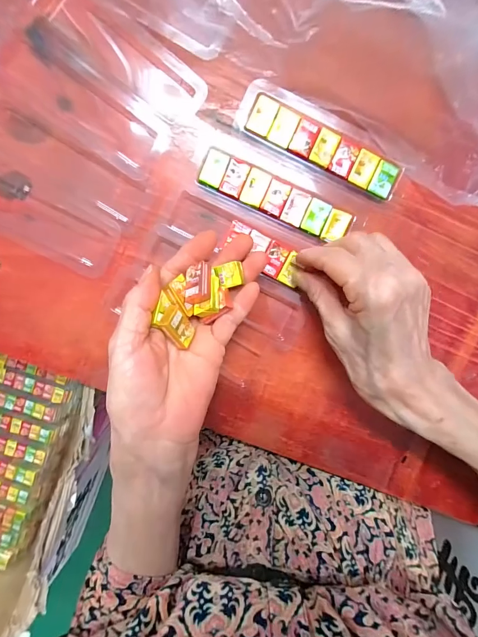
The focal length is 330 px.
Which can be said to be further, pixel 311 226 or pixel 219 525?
pixel 219 525

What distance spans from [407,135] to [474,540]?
2.019 feet

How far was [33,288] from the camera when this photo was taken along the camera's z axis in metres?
0.27

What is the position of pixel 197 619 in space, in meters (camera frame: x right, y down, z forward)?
(-0.027, 0.194, 0.214)

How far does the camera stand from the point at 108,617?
244 millimetres

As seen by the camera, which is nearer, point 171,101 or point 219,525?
point 171,101

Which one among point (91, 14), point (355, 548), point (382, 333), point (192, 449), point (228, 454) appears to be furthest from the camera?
point (228, 454)

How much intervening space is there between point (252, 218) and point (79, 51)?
175mm

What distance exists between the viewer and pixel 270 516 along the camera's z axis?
0.29m

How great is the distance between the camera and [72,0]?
0.781 feet

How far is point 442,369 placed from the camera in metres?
0.22

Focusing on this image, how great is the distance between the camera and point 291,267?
258 millimetres

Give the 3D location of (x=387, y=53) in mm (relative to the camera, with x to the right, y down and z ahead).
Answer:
(106, -190, 238)

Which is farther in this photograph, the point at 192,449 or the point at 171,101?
the point at 171,101

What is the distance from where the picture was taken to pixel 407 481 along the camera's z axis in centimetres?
29.1

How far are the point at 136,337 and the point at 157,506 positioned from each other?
4.52 inches

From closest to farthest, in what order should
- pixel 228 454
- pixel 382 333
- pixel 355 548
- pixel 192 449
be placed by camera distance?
pixel 382 333
pixel 192 449
pixel 355 548
pixel 228 454

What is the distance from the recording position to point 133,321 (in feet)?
0.65

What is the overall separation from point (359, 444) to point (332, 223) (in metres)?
0.18

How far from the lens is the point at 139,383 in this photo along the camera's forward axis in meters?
0.19

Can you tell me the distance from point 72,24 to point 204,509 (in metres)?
0.41

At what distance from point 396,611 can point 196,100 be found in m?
0.39

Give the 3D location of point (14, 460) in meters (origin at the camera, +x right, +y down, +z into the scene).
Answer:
(-0.389, 0.247, 0.577)
